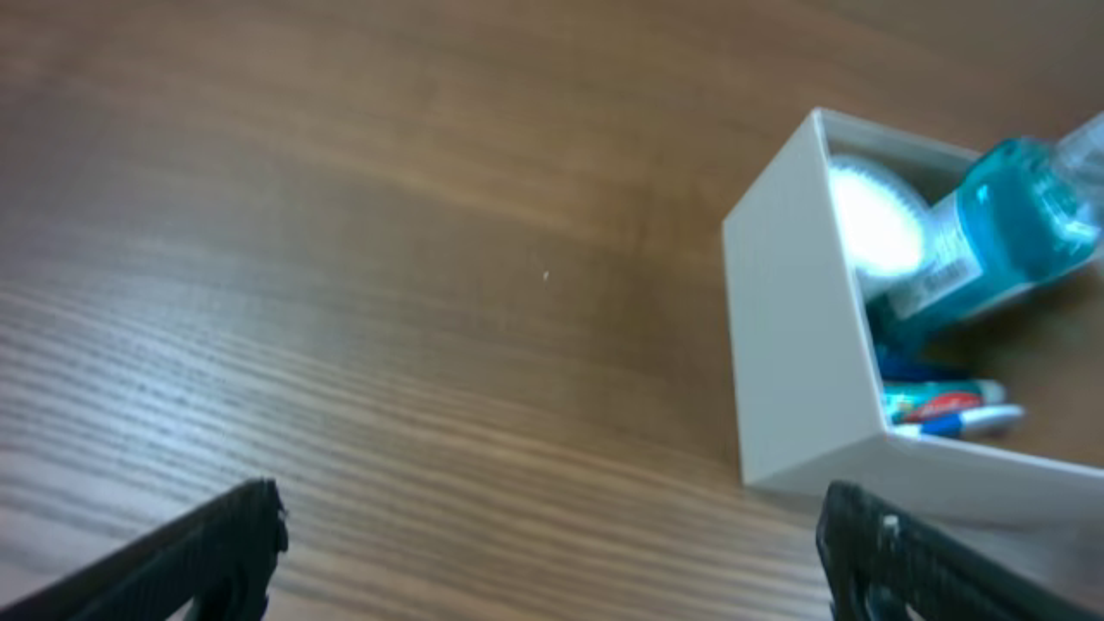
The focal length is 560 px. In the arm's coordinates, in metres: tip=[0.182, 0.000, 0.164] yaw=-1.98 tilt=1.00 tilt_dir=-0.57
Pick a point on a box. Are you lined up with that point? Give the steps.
Box: at (1025, 480)
Where the gripper would land, going straight down: (454, 586)
Error right in the image ≈ 0.235 m
Error up in the image ≈ 0.040 m
Image right, in the arm's axes = (cos(yaw), sin(yaw)) = (cos(-1.98), sin(-1.98)) = (-0.398, -0.917)
Image up, in the arm's axes = (-sin(yaw), cos(yaw)) = (0.917, -0.398)
Move = error right × image right + error up × image up = 0.235 × (-0.398, -0.917) + 0.040 × (0.917, -0.398) = (-0.057, -0.231) m
New position = tip + move = (0.182, 0.000) + (-0.057, -0.231) = (0.125, -0.231) m
Length of the move = √((-0.057)² + (-0.231)²) = 0.238 m
Lined up (within 0.02 m)? 0.238 ≥ 0.02, so no
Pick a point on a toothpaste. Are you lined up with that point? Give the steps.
Toothpaste: at (915, 402)
Where the gripper would land, going straight down: (454, 586)
Error right in the image ≈ 0.254 m
Error up in the image ≈ 0.099 m
Image right, in the arm's axes = (cos(yaw), sin(yaw)) = (cos(-1.98), sin(-1.98)) = (-0.398, -0.917)
Image up, in the arm's axes = (-sin(yaw), cos(yaw)) = (0.917, -0.398)
Move = error right × image right + error up × image up = 0.254 × (-0.398, -0.917) + 0.099 × (0.917, -0.398) = (-0.010, -0.272) m
New position = tip + move = (0.182, 0.000) + (-0.010, -0.272) = (0.172, -0.272) m
Length of the move = √((-0.010)² + (-0.272)²) = 0.272 m
Lined up (within 0.02 m)? 0.272 ≥ 0.02, so no
